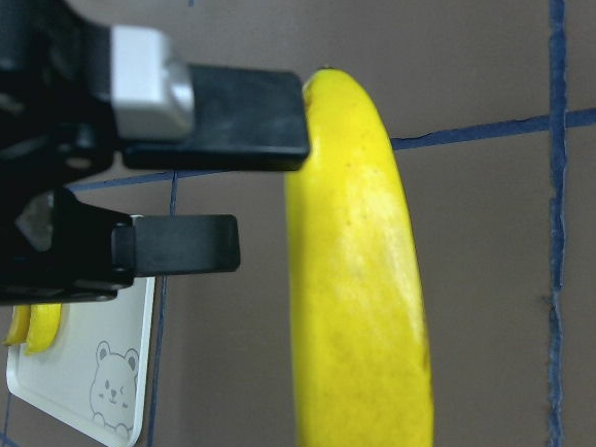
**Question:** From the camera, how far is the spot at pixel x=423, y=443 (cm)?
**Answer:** ~10.7 centimetres

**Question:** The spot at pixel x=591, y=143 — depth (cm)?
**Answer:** ~27.6 centimetres

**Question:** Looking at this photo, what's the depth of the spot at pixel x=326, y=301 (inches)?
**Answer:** ~4.2 inches

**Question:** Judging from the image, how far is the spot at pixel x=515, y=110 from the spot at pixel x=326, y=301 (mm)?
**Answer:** ~258 millimetres

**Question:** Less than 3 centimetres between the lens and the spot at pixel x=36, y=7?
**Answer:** no

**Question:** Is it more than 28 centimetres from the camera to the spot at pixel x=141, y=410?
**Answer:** yes

